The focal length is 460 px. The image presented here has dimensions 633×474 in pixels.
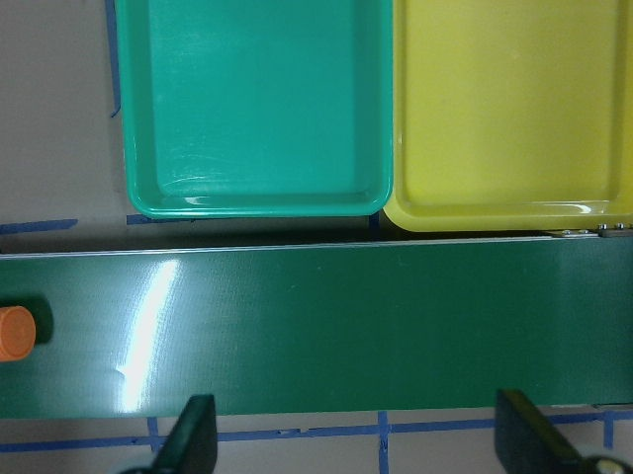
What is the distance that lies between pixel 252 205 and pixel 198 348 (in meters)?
0.139

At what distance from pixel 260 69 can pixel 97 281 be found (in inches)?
9.76

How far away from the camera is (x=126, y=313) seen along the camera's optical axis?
40.6 cm

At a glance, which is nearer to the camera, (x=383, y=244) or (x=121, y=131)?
(x=383, y=244)

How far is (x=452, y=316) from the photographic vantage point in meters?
0.401

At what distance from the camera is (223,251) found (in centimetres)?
39.8

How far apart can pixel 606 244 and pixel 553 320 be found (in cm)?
7.9

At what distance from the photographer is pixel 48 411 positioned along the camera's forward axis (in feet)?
1.365

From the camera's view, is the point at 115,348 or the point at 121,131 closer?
the point at 115,348

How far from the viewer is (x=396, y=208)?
0.432 m

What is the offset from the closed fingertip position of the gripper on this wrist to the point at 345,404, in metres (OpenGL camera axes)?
(0.012, -0.092, -0.250)

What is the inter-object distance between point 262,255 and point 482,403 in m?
0.235

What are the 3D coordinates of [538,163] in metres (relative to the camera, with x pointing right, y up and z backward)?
(0.216, 0.073, -0.452)

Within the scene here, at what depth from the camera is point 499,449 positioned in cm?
14.1

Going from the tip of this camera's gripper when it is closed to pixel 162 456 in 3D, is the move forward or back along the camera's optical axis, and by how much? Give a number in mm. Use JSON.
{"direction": "back", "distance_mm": 49}

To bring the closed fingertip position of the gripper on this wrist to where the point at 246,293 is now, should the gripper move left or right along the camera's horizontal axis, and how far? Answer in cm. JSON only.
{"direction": "left", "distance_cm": 7.4}

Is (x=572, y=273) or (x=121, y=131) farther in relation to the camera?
(x=121, y=131)

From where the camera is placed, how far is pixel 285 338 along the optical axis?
406mm

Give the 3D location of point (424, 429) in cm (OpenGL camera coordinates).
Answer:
(11.2, -20.3, -48.4)

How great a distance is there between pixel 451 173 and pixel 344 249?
0.143m

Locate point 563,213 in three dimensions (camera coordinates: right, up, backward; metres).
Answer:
(0.234, 0.022, -0.440)

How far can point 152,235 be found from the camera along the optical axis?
1.536 feet

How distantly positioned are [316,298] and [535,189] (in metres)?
0.245

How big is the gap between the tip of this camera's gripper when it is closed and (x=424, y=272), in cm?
25.2

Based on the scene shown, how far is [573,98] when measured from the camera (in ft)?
1.457
